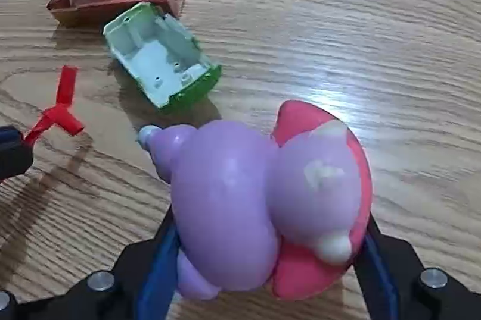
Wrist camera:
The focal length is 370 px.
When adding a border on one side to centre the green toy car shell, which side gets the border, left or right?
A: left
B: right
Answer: A
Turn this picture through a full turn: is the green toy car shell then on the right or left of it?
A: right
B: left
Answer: B
